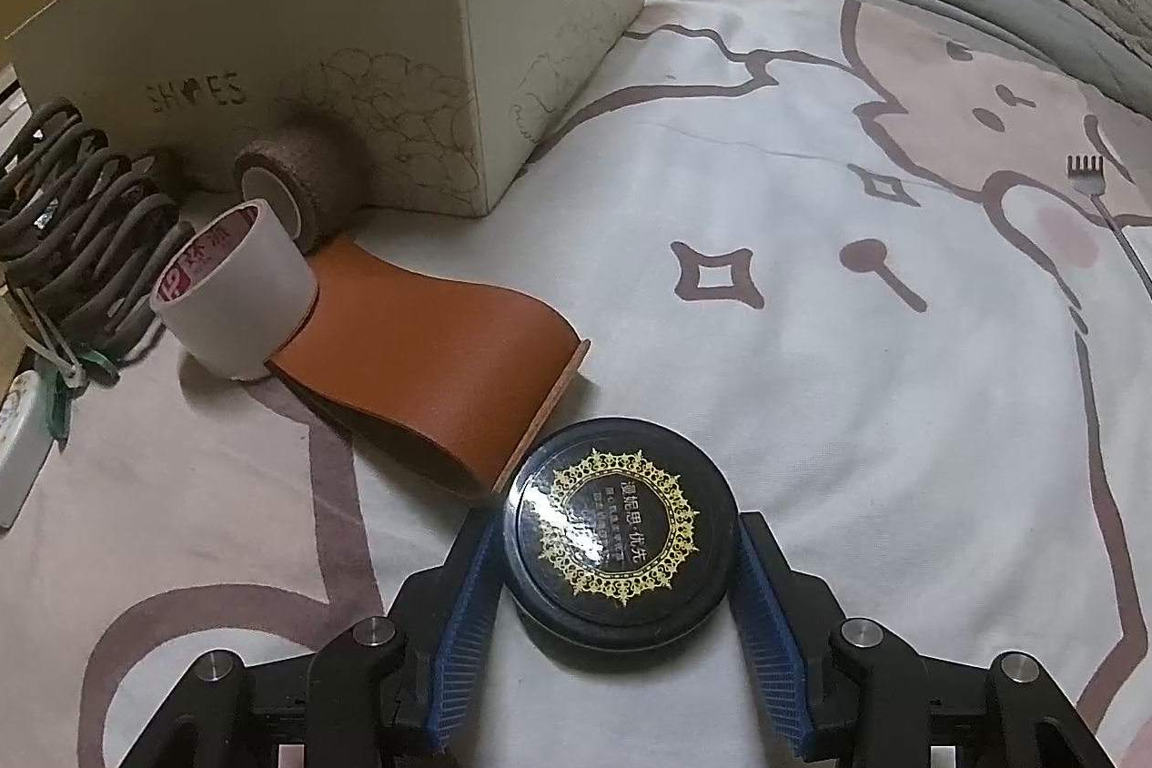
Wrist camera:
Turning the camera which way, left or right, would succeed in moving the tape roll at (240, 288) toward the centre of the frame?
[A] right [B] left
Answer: [B] left
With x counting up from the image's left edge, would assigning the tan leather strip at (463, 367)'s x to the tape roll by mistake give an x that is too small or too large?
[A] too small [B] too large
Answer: [B] too large
